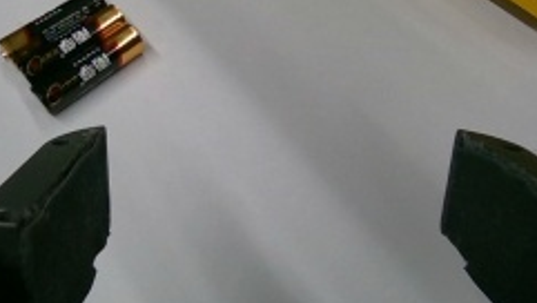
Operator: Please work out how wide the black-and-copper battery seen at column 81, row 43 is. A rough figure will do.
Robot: about 5 centimetres
